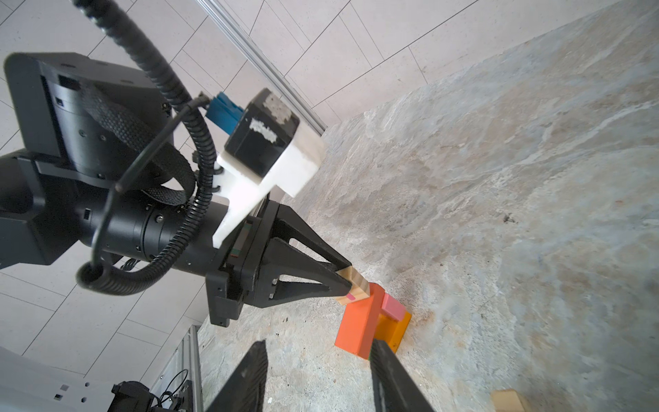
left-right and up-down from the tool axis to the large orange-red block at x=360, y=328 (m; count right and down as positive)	[+0.039, +0.079]
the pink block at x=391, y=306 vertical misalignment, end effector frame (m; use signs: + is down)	+0.077
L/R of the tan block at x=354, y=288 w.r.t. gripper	right
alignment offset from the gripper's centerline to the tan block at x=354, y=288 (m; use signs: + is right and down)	[+0.033, +0.048]
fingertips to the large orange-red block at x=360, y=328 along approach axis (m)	0.078
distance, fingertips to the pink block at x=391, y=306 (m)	0.144
